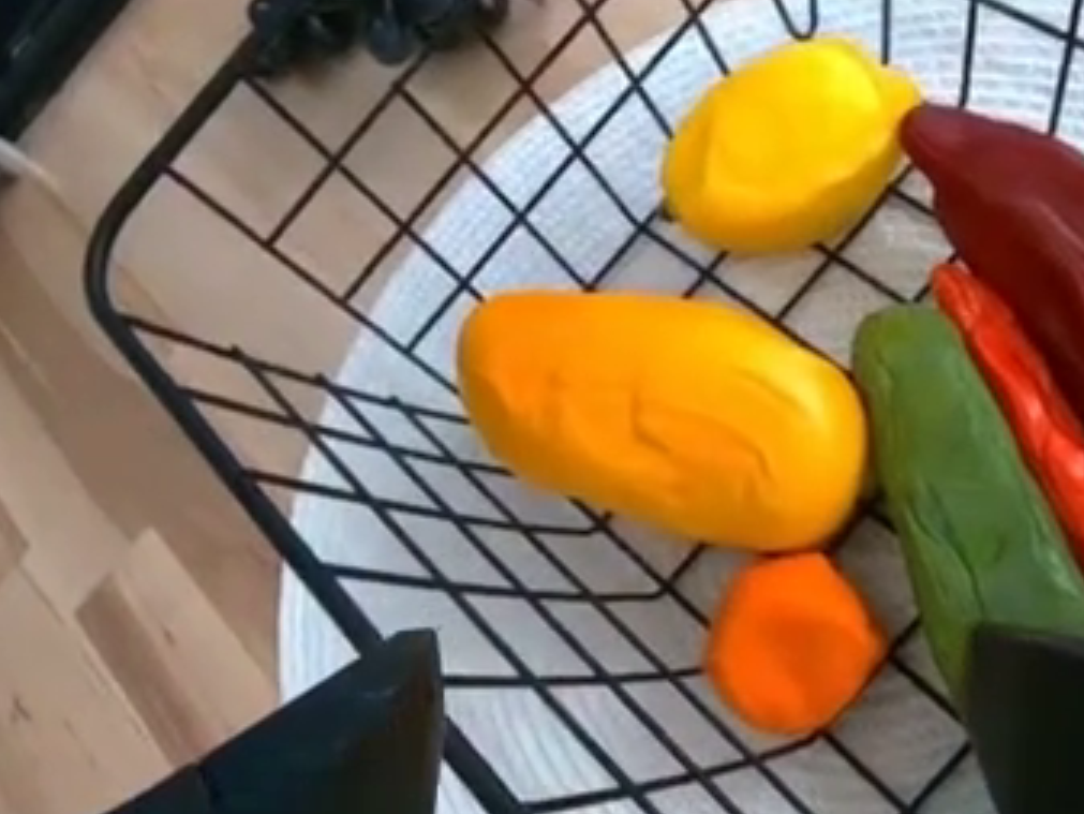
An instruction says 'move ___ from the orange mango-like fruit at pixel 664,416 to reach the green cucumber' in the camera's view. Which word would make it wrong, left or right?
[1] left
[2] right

1

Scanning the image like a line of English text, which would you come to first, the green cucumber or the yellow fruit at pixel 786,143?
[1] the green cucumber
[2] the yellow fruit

2

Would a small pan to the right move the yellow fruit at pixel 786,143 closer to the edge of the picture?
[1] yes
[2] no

2

